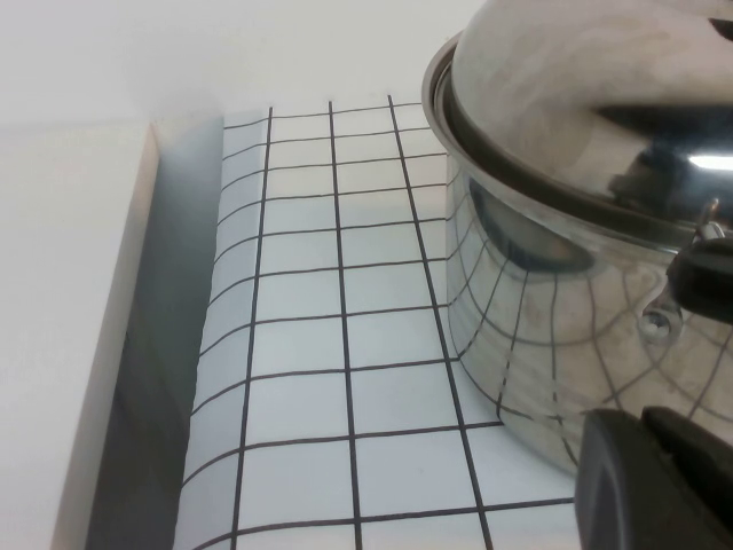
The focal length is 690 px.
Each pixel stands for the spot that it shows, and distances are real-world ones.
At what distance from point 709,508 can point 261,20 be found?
53.6 cm

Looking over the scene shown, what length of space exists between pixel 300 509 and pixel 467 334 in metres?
0.10

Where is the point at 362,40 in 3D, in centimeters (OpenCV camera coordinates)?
(0.0, -19.8, 56.7)

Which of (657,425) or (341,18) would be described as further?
(341,18)

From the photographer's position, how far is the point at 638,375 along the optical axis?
0.756 feet

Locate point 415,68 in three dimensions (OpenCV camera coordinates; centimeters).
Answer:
(4.4, -18.1, 58.4)

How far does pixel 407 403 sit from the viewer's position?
1.074 feet

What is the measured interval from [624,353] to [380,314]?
16.8 cm

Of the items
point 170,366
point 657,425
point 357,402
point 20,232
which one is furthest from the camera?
point 170,366

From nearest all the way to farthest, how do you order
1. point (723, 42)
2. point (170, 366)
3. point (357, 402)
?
1. point (723, 42)
2. point (357, 402)
3. point (170, 366)

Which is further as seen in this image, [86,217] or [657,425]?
[86,217]

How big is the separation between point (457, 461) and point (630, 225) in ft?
0.47

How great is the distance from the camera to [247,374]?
0.35 metres

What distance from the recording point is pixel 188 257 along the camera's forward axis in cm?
68.2

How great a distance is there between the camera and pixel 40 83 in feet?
1.88

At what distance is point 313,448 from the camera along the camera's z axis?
312 mm

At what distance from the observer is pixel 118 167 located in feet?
1.76

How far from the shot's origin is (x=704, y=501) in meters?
0.09

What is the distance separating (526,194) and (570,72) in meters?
0.04

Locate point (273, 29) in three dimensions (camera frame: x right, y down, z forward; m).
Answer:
(-0.071, -0.203, 0.555)

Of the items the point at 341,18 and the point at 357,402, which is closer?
the point at 357,402

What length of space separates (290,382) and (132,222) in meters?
0.21

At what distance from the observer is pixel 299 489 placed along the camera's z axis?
0.30 meters
